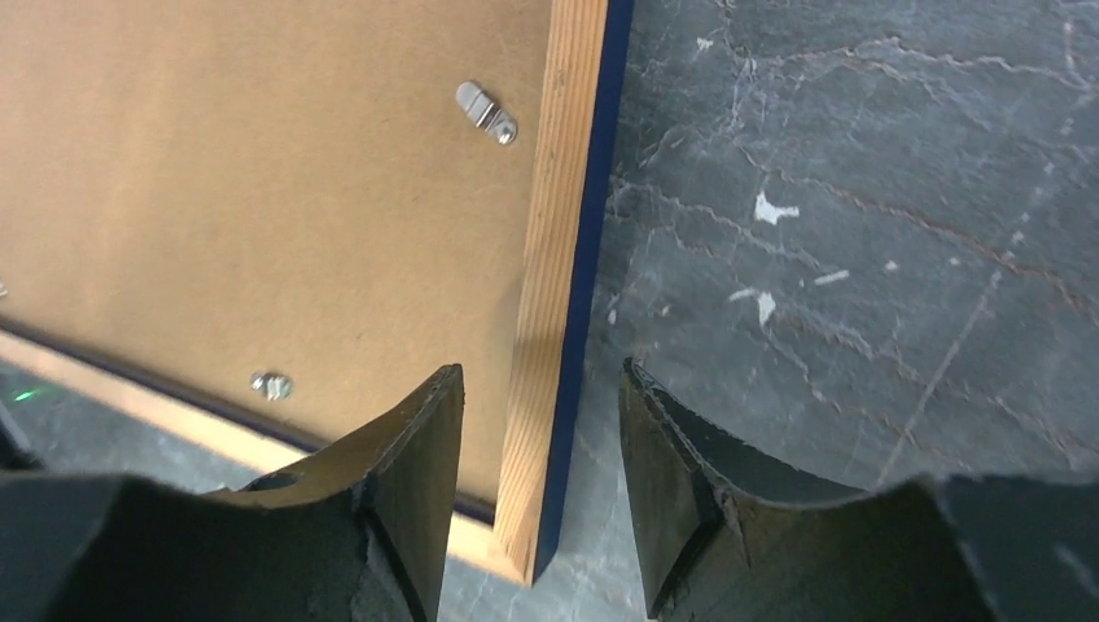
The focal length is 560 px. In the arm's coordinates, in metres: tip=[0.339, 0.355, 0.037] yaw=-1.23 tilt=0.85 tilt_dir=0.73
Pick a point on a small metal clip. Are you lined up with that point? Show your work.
Small metal clip: pixel (478, 104)
Going straight down, the gripper lands at: (550, 371)
Error right in the picture ≈ -0.024 m
Error up in the picture ≈ 0.075 m
Picture right, in the arm's axes = (cos(yaw), sin(yaw)) = (cos(-1.23), sin(-1.23)) = (0.334, -0.942)
Picture up, in the arm's axes = (-sin(yaw), cos(yaw)) = (0.942, 0.334)
Move = error right × picture right + error up × picture up = -0.024 × (0.334, -0.942) + 0.075 × (0.942, 0.334) = (0.063, 0.048) m
Goal = tip + move = (0.339, 0.355) + (0.063, 0.048) = (0.402, 0.403) m
Distance to move = √(0.063² + 0.048²) = 0.079 m
Lined up (within 0.02 m)? 0.079 ≥ 0.02, so no
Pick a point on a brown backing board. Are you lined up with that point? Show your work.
Brown backing board: pixel (268, 214)
Going straight down, the gripper lands at: (550, 371)
Error right in the picture ≈ -0.116 m
Error up in the picture ≈ 0.046 m
Picture right, in the arm's axes = (cos(yaw), sin(yaw)) = (cos(-1.23), sin(-1.23)) = (0.334, -0.942)
Picture up, in the arm's axes = (-sin(yaw), cos(yaw)) = (0.942, 0.334)
Move = error right × picture right + error up × picture up = -0.116 × (0.334, -0.942) + 0.046 × (0.942, 0.334) = (0.005, 0.125) m
Goal = tip + move = (0.339, 0.355) + (0.005, 0.125) = (0.344, 0.480) m
Distance to move = √(0.005² + 0.125²) = 0.125 m
Lined up (within 0.02 m)? 0.125 ≥ 0.02, so no
